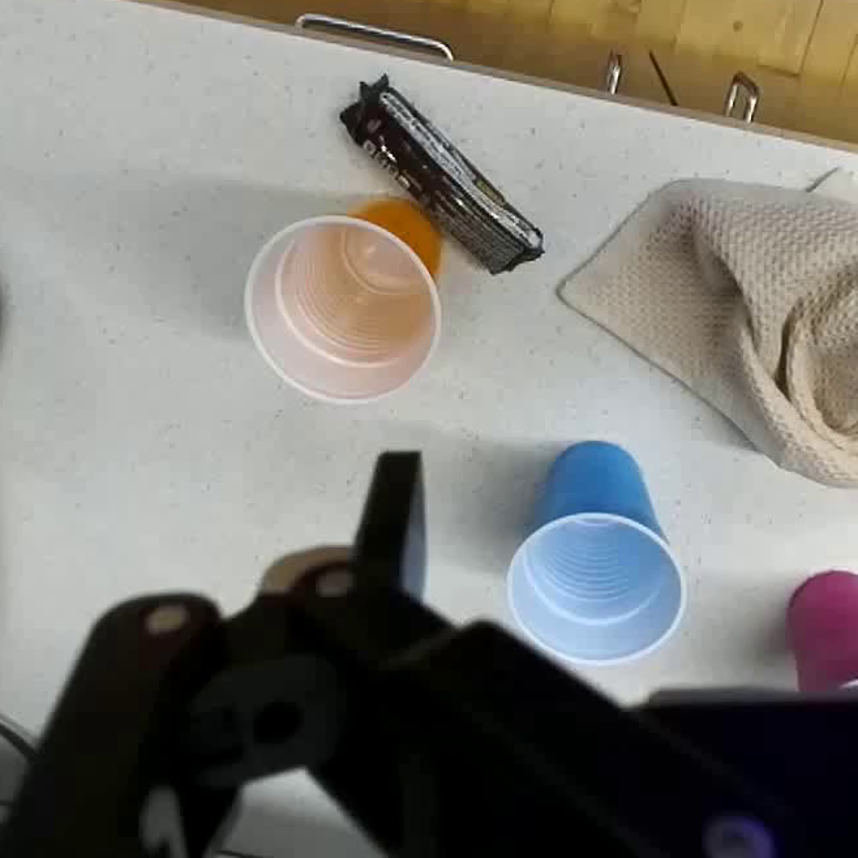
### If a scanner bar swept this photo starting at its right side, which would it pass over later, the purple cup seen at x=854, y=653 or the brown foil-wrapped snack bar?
the brown foil-wrapped snack bar

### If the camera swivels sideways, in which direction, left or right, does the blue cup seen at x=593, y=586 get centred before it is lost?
right

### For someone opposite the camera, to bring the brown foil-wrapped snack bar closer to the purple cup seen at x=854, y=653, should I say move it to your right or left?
left

